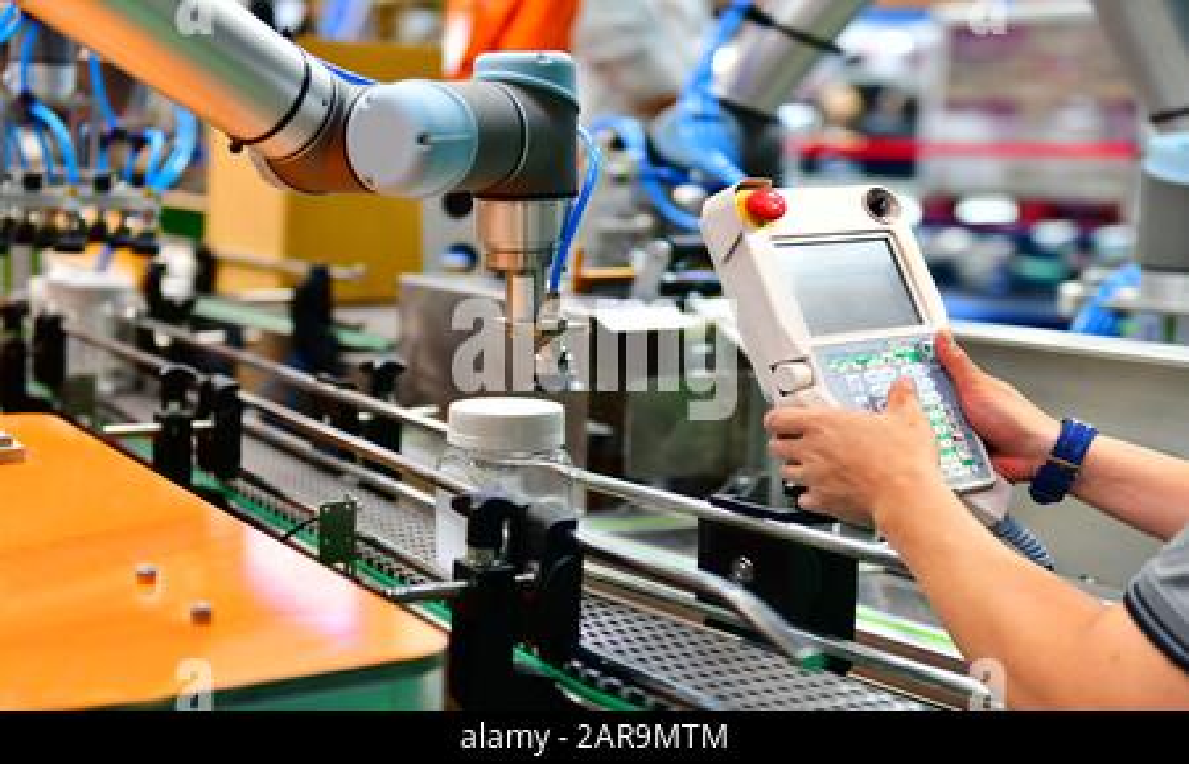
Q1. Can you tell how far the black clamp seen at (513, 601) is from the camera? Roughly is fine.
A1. 141 cm

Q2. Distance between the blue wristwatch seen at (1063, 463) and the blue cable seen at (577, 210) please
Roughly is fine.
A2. 38 cm

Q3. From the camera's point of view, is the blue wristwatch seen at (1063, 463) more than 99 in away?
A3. No

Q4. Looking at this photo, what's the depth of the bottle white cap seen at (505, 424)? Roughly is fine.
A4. 154 cm

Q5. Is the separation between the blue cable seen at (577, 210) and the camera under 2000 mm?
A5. Yes

